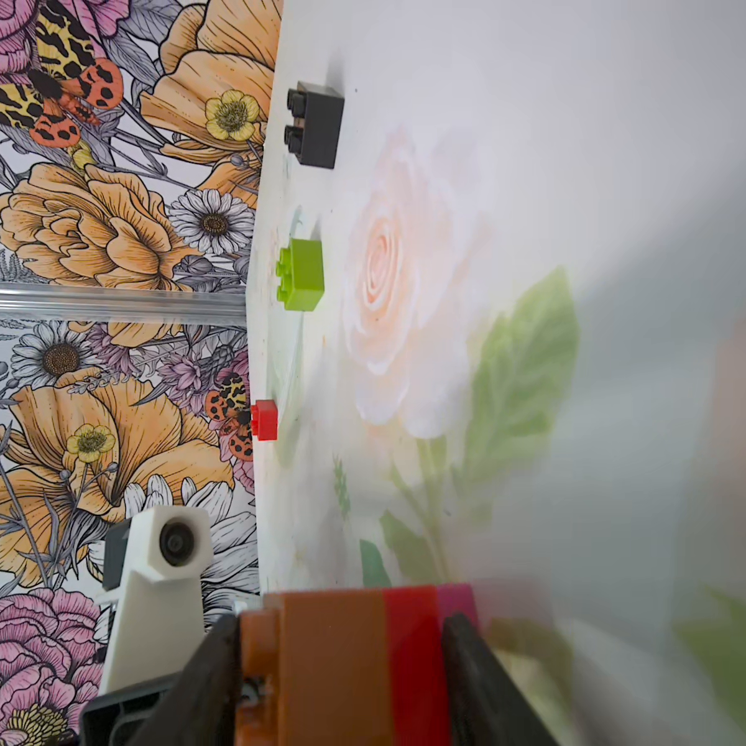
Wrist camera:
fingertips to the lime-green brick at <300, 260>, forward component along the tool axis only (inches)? Estimated 7.7 inches.
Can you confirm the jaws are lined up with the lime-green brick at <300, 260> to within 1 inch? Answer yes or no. no
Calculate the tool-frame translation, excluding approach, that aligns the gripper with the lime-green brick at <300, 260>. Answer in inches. It's 1.1 inches left and 1.6 inches up.
